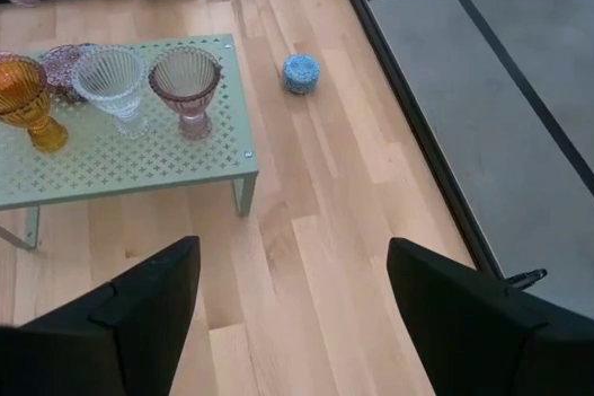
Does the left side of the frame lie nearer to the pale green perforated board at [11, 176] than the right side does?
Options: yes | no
yes
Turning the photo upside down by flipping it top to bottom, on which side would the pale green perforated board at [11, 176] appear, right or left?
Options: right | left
left
